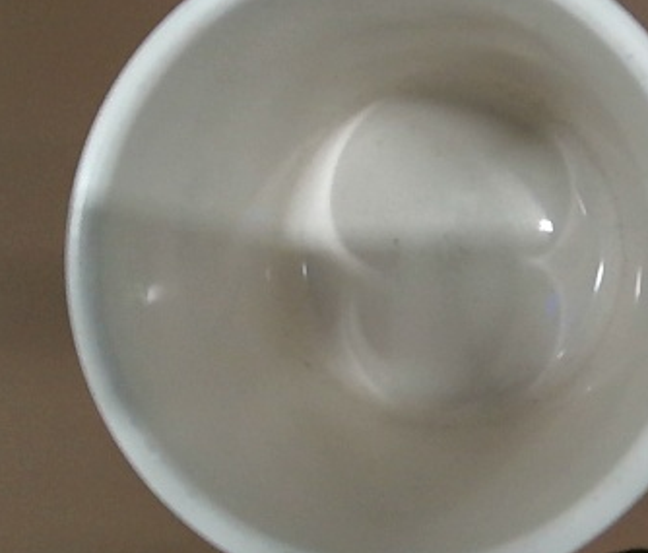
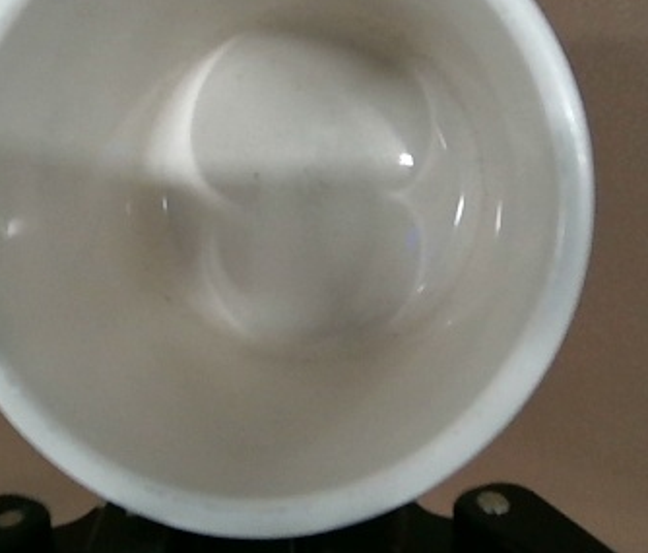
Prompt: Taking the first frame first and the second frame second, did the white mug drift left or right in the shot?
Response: Left.

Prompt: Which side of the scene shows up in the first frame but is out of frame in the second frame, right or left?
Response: Left.

